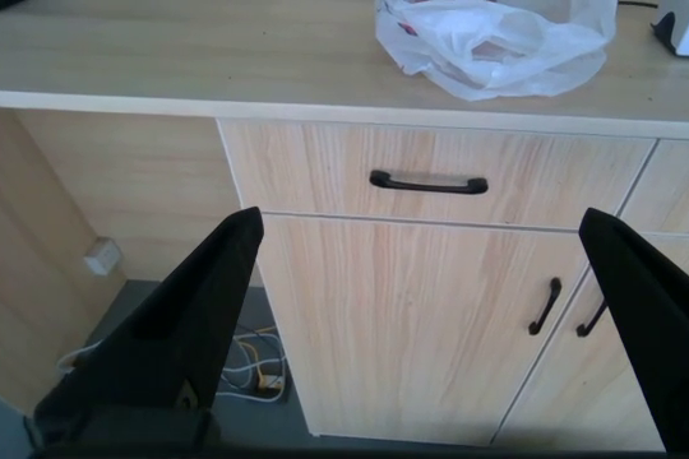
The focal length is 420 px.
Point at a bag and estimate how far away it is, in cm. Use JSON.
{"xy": [494, 49], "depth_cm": 38.7}
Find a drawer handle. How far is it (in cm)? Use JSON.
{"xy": [382, 180], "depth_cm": 45.5}
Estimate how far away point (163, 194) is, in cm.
114.1
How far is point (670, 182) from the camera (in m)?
0.452
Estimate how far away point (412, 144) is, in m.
0.436
